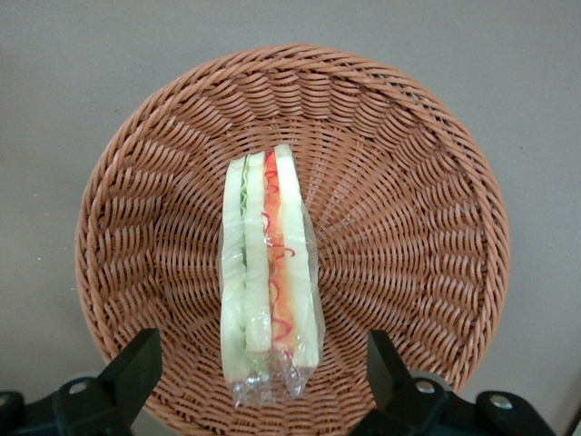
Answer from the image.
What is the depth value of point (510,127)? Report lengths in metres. 0.277 m.
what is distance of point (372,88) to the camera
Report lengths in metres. Approximately 0.218 m.
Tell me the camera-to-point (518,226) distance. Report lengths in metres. Roughly 0.289 m.
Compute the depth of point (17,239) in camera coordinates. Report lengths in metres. 0.288 m, roughly.
